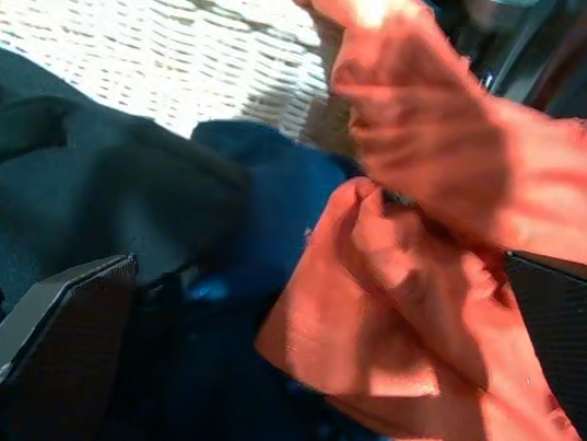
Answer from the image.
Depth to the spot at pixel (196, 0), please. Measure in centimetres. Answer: It's roughly 15.3 cm from the lens.
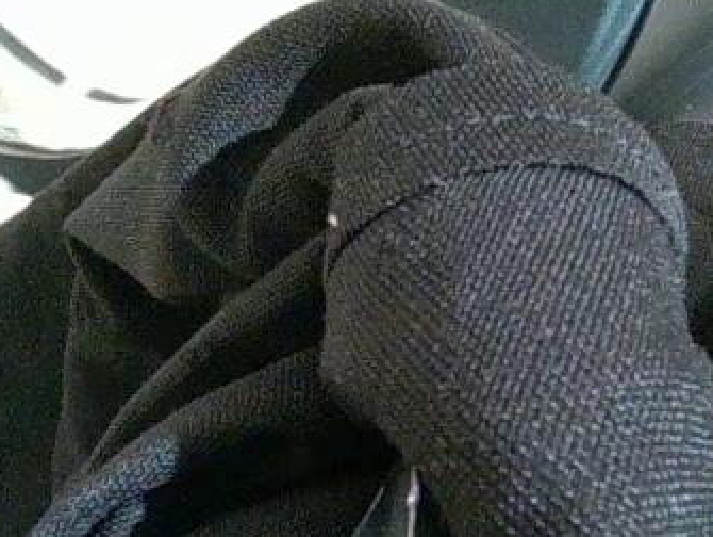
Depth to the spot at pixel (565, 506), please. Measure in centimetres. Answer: It's roughly 6.4 cm from the lens.
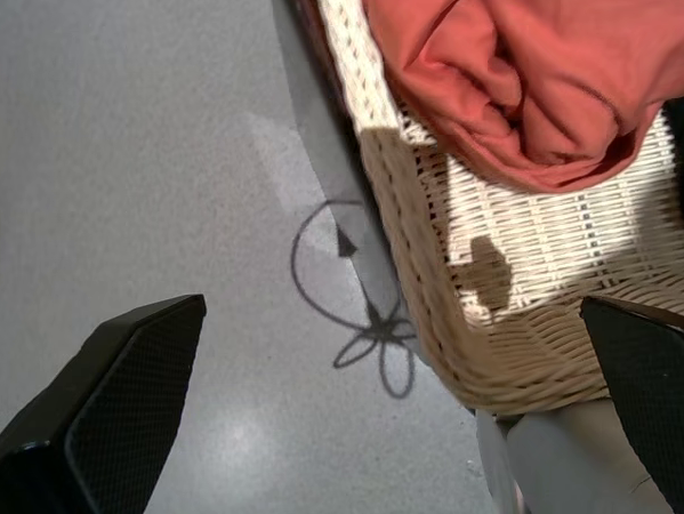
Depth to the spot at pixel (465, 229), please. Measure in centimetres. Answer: It's roughly 23.1 cm from the lens.
